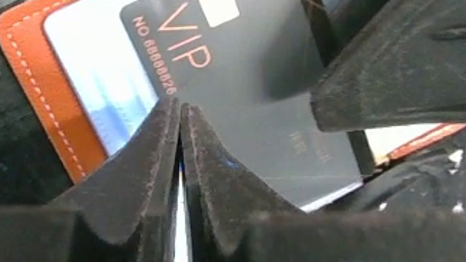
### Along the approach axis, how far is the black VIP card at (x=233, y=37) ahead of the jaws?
2.3 cm.

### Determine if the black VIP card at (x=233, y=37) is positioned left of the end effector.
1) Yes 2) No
2)

